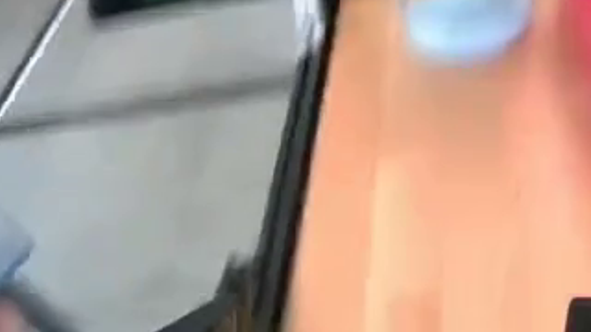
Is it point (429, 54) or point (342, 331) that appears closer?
point (342, 331)

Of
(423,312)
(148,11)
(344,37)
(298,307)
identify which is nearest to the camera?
(423,312)

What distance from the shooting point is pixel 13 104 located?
2363 mm

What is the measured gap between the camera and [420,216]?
0.38 meters

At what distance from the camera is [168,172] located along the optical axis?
1751mm

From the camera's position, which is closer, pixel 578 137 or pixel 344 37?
pixel 578 137

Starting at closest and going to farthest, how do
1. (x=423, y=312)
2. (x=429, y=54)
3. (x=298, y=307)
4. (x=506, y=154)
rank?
(x=423, y=312) → (x=298, y=307) → (x=506, y=154) → (x=429, y=54)

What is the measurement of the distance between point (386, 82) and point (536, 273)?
214 millimetres

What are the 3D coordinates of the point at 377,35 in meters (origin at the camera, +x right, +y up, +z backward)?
(0.073, 0.113, -0.533)

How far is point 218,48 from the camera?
2093 millimetres

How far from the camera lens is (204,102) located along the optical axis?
1.92m

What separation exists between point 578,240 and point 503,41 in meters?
0.19

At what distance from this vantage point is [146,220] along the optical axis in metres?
1.65

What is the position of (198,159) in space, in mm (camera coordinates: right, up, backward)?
(-268, 14, -1740)

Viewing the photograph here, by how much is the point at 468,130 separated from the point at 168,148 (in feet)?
4.89

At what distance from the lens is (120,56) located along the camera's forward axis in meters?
2.32

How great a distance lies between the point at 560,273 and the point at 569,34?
218 mm

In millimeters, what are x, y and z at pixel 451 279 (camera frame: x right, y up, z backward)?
(93, -67, -344)

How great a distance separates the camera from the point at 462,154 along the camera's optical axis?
408 mm

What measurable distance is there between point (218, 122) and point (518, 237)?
1.53m

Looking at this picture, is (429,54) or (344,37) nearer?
(429,54)

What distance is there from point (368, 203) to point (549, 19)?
0.22m

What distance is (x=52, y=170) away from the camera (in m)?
1.98
